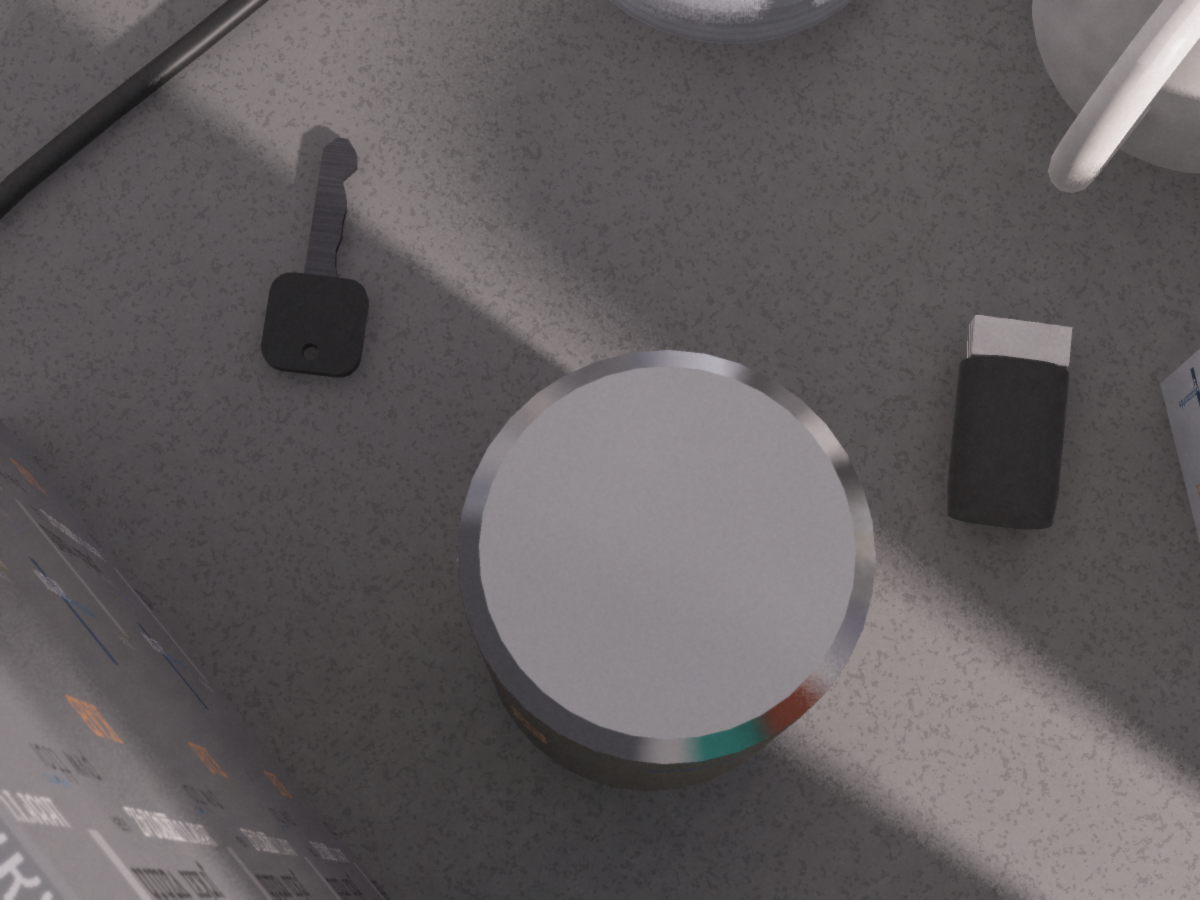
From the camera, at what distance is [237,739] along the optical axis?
0.424 meters

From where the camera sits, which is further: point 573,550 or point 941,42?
point 941,42

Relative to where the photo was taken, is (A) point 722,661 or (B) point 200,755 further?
(A) point 722,661

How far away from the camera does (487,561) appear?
1.224ft

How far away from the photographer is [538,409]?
380 mm

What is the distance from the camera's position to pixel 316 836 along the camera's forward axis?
421 millimetres

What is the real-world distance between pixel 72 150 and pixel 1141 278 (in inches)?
9.90

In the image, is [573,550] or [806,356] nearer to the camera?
[573,550]

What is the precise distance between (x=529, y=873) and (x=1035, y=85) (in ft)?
0.719

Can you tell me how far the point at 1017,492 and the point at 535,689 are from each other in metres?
0.147

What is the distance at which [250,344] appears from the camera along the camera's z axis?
1.620 ft

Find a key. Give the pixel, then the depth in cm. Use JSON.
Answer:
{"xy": [319, 290], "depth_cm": 49.3}

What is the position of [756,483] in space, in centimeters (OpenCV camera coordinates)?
(2.8, 0.6, 37.6)

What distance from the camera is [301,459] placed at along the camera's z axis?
19.23 inches

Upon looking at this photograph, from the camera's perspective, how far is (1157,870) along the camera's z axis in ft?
1.547

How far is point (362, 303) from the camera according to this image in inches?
19.39

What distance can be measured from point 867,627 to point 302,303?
0.489 feet

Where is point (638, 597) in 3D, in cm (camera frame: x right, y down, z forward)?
(0.7, 2.6, 37.2)
